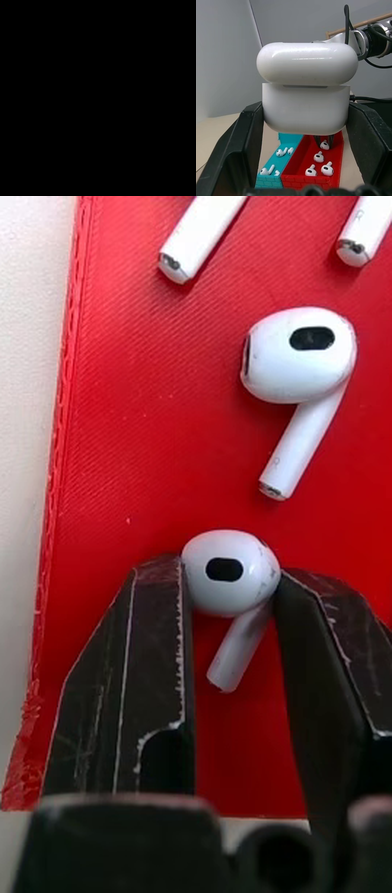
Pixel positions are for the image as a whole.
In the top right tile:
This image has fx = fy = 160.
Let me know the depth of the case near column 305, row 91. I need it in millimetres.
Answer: 87
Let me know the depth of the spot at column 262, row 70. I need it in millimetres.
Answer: 78
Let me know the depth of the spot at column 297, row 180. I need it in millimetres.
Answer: 209
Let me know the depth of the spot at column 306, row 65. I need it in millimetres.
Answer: 74
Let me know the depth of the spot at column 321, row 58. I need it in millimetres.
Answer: 73
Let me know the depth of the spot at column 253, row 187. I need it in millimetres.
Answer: 70
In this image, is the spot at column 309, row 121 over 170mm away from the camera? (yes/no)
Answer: no
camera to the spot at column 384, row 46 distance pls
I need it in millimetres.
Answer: 321
